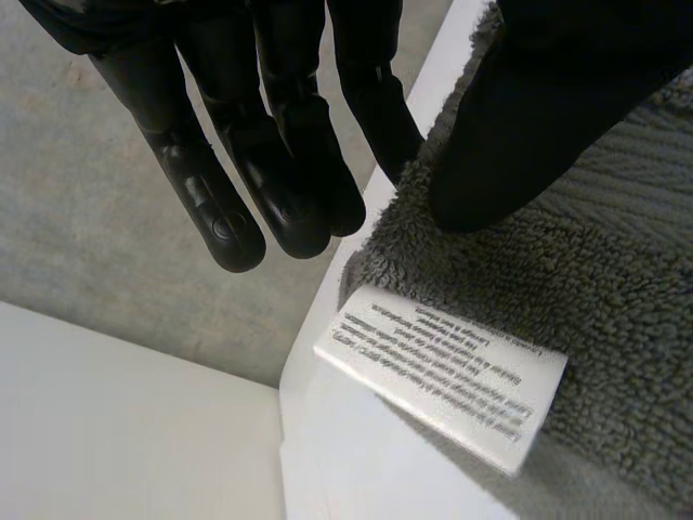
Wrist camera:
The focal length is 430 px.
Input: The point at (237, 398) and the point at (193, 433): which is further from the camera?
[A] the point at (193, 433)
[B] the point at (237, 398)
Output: B
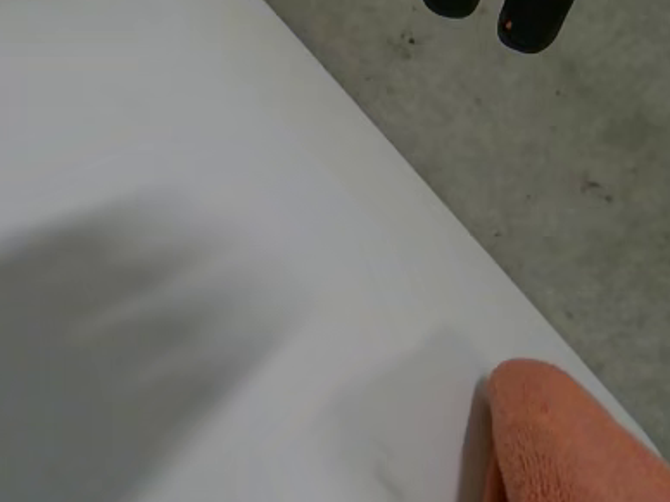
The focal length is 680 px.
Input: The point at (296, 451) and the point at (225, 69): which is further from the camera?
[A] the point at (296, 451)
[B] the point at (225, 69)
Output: B
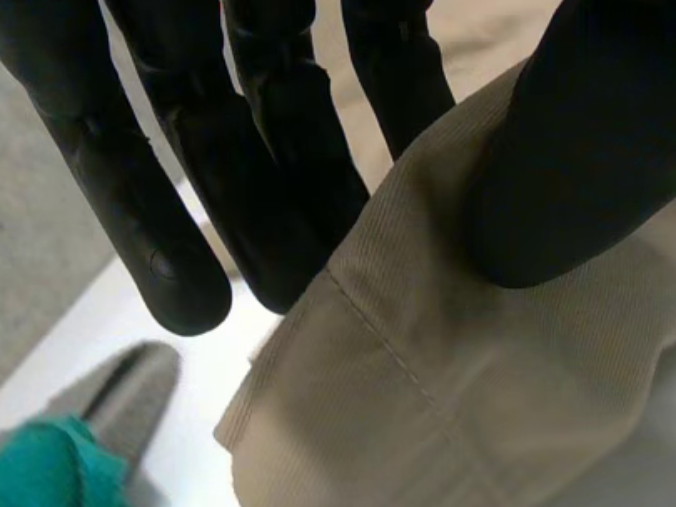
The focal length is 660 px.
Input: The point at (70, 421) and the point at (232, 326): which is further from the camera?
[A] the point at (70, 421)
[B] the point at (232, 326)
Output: B
